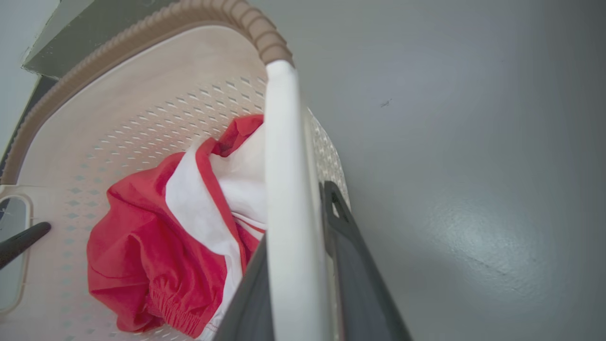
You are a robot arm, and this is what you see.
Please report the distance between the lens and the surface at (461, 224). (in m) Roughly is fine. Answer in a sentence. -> The surface at (461, 224) is at a depth of 0.18 metres.
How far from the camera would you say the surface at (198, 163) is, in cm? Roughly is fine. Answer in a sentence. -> From the lens, the surface at (198, 163) is about 16 centimetres away.
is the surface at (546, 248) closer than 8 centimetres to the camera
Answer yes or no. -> no
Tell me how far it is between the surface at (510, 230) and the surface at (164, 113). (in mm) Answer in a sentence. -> The actual distance between the surface at (510, 230) and the surface at (164, 113) is close to 283 millimetres.
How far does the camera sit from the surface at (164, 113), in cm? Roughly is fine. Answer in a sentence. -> The distance between the lens and the surface at (164, 113) is 19 centimetres.
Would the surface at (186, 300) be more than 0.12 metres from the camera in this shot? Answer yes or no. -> yes
